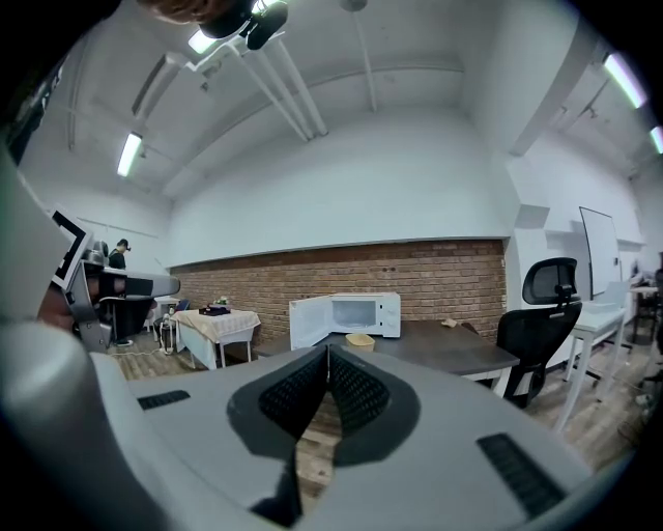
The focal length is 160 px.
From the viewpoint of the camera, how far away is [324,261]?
57.33 inches

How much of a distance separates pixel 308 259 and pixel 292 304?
877 millimetres

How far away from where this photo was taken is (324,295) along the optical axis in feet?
4.68

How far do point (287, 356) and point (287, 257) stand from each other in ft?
5.12

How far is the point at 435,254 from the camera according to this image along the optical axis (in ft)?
3.81

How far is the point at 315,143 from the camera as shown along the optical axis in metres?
1.49

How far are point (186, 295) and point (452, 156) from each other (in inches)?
164.77

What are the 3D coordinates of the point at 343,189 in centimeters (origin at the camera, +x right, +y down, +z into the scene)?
(12.4, -71.4, 132.7)

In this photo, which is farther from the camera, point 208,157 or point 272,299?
point 208,157

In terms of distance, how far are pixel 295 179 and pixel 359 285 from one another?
4.124ft

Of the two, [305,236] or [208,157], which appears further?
[208,157]

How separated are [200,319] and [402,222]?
75.47 inches

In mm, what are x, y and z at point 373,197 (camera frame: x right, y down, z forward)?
(370, -597, 1234)

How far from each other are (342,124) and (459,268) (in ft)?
6.24

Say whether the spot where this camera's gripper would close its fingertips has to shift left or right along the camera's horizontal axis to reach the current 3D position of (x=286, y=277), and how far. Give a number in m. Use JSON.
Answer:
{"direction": "left", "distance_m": 0.437}

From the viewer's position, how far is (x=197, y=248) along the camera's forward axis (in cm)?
200.1

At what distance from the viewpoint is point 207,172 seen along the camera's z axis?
2.17m

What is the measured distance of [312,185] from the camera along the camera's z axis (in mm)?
1433

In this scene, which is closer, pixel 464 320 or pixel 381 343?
pixel 381 343

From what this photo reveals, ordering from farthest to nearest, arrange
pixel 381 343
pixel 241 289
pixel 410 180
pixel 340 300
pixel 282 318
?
1. pixel 241 289
2. pixel 282 318
3. pixel 410 180
4. pixel 340 300
5. pixel 381 343

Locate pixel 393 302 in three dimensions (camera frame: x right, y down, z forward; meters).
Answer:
(0.351, 0.189, 0.821)

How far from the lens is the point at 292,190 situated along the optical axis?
149.9cm

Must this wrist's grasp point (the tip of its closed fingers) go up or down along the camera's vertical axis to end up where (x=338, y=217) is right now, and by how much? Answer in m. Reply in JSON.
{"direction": "up", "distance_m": 0.493}

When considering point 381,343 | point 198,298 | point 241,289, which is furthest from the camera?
point 198,298

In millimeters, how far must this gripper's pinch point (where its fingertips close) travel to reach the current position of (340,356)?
21

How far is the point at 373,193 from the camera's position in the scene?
48.74 inches

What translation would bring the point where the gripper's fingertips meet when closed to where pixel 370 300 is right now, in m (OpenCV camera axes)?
(0.246, 0.136, 0.789)
